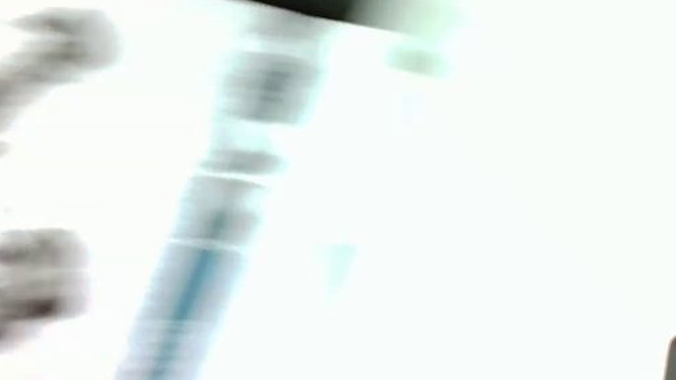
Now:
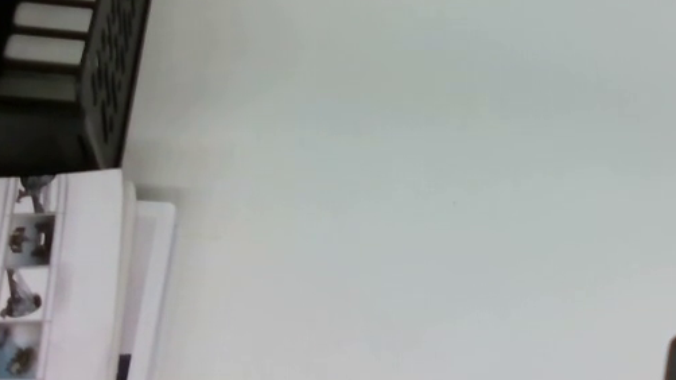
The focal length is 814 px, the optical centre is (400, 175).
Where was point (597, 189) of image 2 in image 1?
out of view
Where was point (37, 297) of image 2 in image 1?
[274, 159]
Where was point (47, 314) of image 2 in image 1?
[282, 183]
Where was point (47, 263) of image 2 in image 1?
[291, 124]
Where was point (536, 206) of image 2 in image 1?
out of view
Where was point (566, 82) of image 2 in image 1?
out of view
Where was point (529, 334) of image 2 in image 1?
out of view
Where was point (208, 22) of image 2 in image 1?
out of view
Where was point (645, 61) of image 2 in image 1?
out of view
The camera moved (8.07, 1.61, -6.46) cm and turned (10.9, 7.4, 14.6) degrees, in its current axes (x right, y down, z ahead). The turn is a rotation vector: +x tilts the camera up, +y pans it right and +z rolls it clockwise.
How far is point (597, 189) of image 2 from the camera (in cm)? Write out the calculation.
Same point in image 1: out of view, so can't triangulate
Depth by eye ≈ 49.3 cm
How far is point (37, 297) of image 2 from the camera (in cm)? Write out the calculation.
Same point in image 1: (274, 159)
Lens distortion: small
Without the rotation = (274, 159) rotated by (-10.9, -7.4, -14.6) degrees = (181, 364)
Shift in x = 181 - 37 = 144 px
Pixels from centre = 181 - 400 = -219 px
Depth = (focal length · move right - pixels from centre · move ahead) / shift = (814 · 8.07 - (-219) · (-6.46)) / 144 = (6568.98 - 1414.74) / 144 = 5154.24 / 144 = 35.8 cm
